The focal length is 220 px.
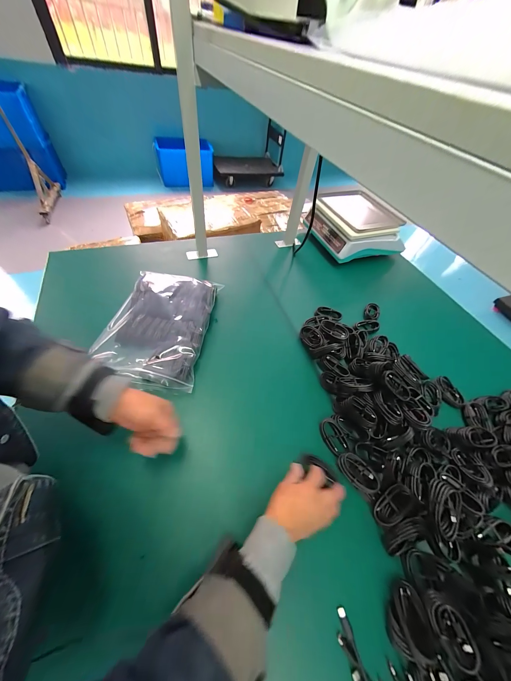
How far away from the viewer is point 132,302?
0.568m

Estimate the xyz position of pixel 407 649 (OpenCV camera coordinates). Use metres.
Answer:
(0.197, 0.402, 0.290)

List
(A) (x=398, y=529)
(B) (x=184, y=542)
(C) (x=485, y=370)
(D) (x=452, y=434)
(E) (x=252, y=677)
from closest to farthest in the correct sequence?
(E) (x=252, y=677), (A) (x=398, y=529), (B) (x=184, y=542), (D) (x=452, y=434), (C) (x=485, y=370)

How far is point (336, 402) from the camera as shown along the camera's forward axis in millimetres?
491

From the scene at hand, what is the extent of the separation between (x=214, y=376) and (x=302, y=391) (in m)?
0.242

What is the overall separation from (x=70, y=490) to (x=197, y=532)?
0.766ft

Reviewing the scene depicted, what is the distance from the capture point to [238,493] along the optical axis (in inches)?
17.39

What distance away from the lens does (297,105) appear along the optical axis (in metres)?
0.182

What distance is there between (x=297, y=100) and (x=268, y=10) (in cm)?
23.6

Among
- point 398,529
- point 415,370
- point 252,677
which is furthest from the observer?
point 415,370

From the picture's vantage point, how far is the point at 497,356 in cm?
72.2

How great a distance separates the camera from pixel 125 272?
75.4cm

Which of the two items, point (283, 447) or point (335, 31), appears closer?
point (335, 31)

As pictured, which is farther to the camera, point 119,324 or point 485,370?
point 485,370

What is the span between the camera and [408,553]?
34.8 cm

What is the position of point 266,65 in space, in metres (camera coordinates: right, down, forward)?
(0.010, -0.263, 0.213)

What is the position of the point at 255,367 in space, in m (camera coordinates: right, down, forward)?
(0.001, 0.075, 0.612)

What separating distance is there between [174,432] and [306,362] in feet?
1.175

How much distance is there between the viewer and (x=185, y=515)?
16.27 inches

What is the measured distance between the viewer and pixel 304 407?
52.6 cm

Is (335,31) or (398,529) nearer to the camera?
(335,31)

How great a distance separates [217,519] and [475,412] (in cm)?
60.7

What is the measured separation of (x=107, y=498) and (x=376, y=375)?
22.69 inches
